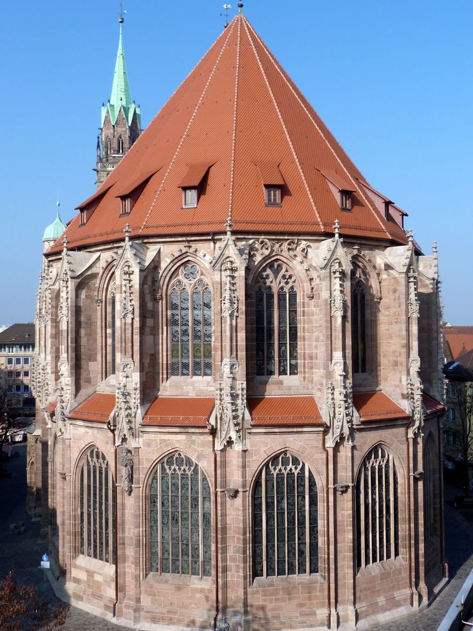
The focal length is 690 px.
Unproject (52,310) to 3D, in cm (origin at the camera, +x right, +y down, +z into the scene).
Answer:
(-902, -26, 3377)

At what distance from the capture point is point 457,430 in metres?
58.5

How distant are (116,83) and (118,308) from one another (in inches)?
1416

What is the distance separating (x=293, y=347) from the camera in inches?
1062

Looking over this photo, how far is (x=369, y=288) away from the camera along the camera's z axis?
94.0 feet

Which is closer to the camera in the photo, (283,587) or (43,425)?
(283,587)

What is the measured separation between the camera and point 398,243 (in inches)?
1171

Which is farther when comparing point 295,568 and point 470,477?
point 470,477

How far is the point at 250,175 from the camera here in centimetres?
2787

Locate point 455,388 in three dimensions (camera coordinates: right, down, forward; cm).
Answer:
(1899, 632, 5940)

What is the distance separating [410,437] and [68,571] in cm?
1512

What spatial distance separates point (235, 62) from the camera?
31677 mm

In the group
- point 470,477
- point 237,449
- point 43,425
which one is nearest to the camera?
point 237,449

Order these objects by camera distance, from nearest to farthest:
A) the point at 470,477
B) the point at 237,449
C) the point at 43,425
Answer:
the point at 237,449, the point at 43,425, the point at 470,477

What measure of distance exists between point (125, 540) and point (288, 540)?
6.18 meters

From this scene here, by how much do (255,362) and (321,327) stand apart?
9.44ft

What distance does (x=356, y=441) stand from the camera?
85.7ft

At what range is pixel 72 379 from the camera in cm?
2906

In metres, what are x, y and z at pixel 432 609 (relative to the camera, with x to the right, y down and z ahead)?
(7.69, 11.54, 26.99)

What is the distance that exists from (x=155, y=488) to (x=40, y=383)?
14.9 meters

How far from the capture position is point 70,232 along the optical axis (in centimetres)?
3307

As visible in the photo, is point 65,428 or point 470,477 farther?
point 470,477

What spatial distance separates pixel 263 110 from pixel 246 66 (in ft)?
9.64
